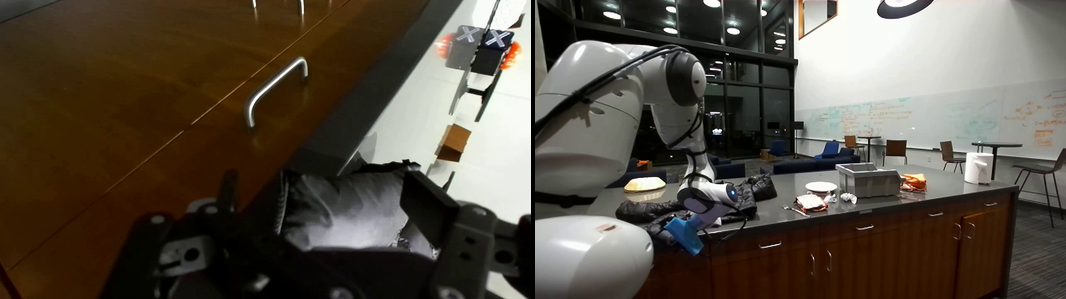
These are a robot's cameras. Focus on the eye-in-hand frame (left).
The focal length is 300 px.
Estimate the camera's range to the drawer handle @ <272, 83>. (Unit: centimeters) 27.8
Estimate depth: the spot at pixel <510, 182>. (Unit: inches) 159.1
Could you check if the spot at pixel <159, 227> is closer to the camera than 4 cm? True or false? false
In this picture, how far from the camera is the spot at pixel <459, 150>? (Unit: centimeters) 379.8
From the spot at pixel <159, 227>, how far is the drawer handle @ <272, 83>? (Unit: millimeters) 200
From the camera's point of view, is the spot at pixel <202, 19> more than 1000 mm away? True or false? false
